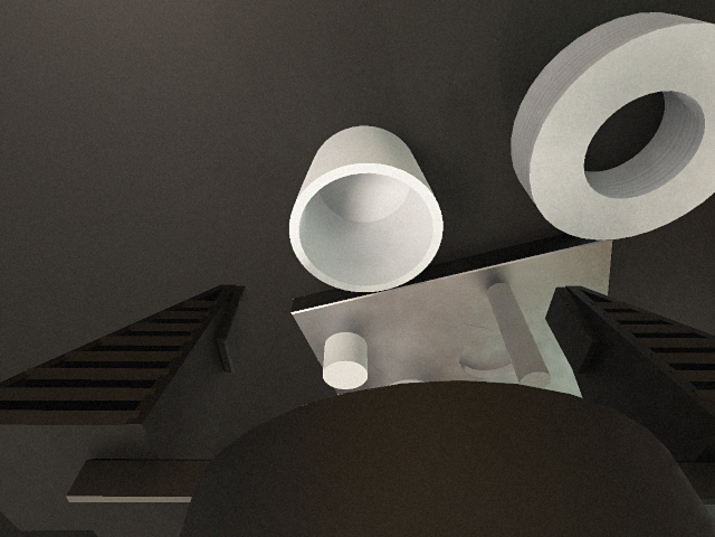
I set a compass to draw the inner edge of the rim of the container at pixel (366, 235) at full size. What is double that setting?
4 centimeters
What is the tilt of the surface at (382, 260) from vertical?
5 deg
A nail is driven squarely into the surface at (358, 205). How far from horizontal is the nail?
90 deg
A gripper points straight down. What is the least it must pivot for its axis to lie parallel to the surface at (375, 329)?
90 deg
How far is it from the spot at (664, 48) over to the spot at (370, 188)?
9 centimeters
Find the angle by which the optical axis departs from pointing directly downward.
38 deg
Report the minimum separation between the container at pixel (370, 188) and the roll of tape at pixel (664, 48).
3 centimeters
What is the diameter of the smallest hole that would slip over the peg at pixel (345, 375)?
2 centimeters
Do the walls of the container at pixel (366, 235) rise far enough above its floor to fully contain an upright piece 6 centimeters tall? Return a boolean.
false
